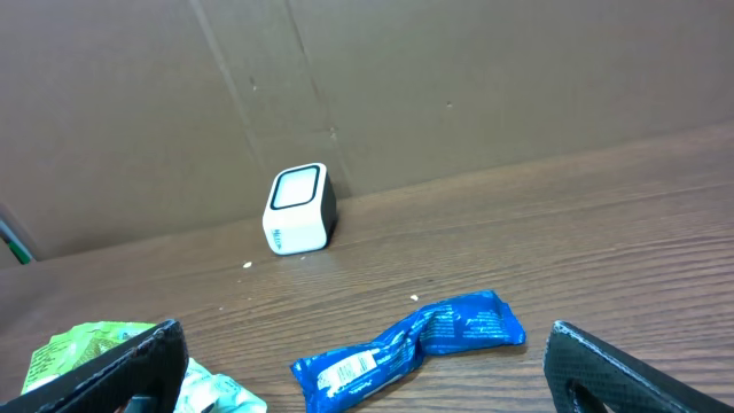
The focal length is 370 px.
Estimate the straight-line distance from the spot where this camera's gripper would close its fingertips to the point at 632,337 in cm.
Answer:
27.8

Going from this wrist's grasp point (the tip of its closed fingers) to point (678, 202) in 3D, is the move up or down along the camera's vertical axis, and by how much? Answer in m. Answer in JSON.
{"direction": "up", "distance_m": 0.037}

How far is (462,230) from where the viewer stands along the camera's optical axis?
472mm

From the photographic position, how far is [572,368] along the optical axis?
83 millimetres

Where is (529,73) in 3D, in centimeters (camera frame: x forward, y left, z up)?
(53.6, -24.0, 19.0)

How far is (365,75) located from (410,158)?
15.3 cm

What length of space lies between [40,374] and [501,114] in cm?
64.8

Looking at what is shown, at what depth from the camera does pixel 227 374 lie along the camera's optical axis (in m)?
0.360

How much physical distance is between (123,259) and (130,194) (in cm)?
13.2

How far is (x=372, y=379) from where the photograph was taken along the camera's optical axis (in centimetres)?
28.5

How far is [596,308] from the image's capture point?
0.308 m

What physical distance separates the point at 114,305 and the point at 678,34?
0.879 metres

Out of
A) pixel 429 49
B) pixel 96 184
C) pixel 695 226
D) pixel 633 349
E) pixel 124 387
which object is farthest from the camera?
pixel 96 184

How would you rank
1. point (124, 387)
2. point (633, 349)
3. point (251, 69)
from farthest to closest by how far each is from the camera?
point (251, 69) > point (633, 349) > point (124, 387)

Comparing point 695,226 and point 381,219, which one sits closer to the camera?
point 695,226

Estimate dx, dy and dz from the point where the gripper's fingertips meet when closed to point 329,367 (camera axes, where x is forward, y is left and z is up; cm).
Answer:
(19.7, 2.6, -9.3)

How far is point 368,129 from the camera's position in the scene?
0.612 m

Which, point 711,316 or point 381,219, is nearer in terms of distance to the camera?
point 711,316

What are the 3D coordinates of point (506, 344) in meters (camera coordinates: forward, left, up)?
(0.301, -0.116, -0.114)

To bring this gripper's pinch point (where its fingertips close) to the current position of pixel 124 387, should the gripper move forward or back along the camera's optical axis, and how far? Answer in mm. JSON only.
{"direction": "back", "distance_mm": 23}

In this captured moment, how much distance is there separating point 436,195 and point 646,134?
32.5 cm

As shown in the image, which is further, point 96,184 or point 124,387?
point 96,184

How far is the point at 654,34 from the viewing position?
491 mm

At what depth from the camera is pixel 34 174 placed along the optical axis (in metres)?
0.758

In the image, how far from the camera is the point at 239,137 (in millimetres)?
651

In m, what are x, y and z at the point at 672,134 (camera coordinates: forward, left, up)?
(0.534, -0.448, 0.102)

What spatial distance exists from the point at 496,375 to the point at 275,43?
52.9 centimetres
